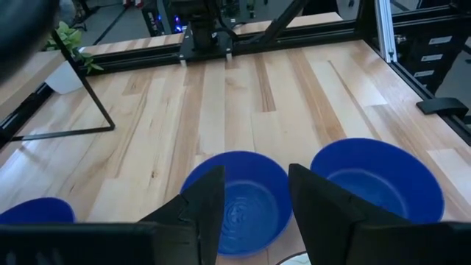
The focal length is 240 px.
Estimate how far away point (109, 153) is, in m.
0.384
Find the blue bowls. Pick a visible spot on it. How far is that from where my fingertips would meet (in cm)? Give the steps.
Where the fingertips would meet: pixel (259, 176), depth ≈ 11.0 cm
Blue bowls: pixel (243, 195), depth ≈ 29.7 cm
Ahead = object depth - fingertip depth = 29.7 - 11.0 = 18.7 cm
Right of the fingertips ≈ -0.3 cm
Down from the fingertips ≈ 5.6 cm
Distance = √(ahead² + right² + down²) = √(18.7² + (-0.3)² + 5.6²) = 19.5 cm
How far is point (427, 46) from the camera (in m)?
0.544
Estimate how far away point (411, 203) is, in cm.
25.1
